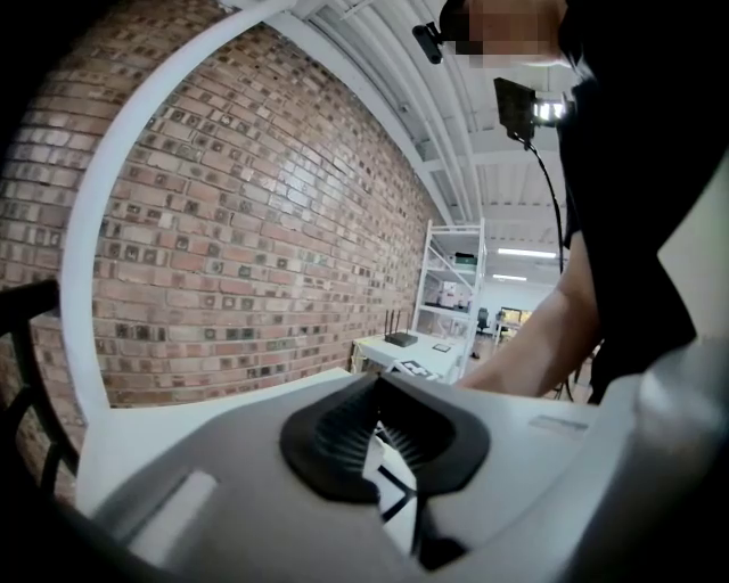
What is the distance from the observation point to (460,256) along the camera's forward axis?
165.5cm

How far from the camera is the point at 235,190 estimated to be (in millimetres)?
490

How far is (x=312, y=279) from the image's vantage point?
82.8 centimetres

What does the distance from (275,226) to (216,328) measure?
465 mm

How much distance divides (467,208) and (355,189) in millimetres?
2140

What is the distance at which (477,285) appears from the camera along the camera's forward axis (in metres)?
1.460

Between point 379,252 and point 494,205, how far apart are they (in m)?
2.678

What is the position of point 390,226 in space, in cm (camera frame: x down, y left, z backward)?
(-49.4, -17.5, -130.2)

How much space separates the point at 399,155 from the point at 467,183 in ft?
4.320

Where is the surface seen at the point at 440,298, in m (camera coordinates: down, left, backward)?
(0.149, -1.033, -2.343)

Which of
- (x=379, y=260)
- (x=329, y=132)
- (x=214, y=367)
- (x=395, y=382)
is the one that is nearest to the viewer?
(x=395, y=382)

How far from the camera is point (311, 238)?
2.590 ft

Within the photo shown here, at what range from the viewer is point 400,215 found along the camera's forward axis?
140.3cm

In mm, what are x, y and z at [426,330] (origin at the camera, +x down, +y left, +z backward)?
(566, -782, -2190)

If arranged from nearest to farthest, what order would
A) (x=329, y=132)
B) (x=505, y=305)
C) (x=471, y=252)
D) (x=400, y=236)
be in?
1. (x=329, y=132)
2. (x=400, y=236)
3. (x=471, y=252)
4. (x=505, y=305)

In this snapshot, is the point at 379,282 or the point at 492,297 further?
the point at 492,297

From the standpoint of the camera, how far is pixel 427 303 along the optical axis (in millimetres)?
1890

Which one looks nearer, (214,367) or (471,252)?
(214,367)

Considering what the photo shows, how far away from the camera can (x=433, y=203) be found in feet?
6.592

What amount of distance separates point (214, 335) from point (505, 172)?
10.596 ft

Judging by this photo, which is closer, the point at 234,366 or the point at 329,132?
the point at 234,366

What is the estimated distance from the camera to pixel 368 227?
3.619ft

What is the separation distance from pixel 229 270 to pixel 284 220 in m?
0.306
